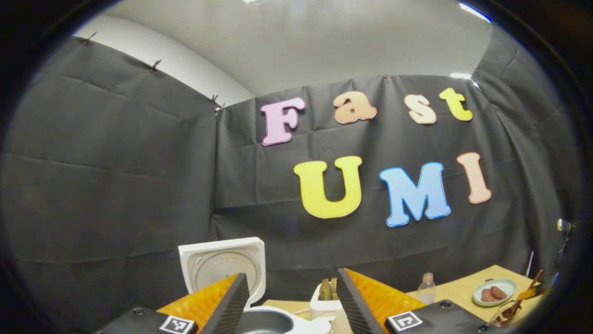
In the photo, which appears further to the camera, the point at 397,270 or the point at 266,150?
the point at 266,150

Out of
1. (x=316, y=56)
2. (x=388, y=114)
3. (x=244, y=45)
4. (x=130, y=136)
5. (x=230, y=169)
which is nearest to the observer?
(x=130, y=136)

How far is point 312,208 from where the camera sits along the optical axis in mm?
956

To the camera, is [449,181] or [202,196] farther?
[202,196]

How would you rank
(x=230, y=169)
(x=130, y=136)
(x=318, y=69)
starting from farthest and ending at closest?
(x=318, y=69)
(x=230, y=169)
(x=130, y=136)

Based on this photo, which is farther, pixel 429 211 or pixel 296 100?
pixel 296 100

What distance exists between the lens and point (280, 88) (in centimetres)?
304.9

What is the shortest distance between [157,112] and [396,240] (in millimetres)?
1495

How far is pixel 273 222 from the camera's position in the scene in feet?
3.26

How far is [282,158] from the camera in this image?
1.11 m

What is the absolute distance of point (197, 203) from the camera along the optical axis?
102.2 centimetres

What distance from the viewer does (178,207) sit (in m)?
0.88

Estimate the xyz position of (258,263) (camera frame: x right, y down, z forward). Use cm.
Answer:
(-11.9, 34.0, 53.4)

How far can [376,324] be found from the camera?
56 mm

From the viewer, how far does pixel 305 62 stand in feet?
8.02

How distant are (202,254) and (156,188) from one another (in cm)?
60.3

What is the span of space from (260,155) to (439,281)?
4.317 ft

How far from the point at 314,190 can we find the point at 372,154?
37.7 cm

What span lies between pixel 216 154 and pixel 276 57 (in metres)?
2.01

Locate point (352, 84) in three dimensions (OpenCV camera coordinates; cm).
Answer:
(37.3, -63.8, 116.6)

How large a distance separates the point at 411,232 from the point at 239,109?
4.691ft

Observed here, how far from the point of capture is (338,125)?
1084 millimetres

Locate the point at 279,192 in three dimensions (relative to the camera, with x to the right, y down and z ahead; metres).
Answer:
(-0.091, 0.155, 1.044)
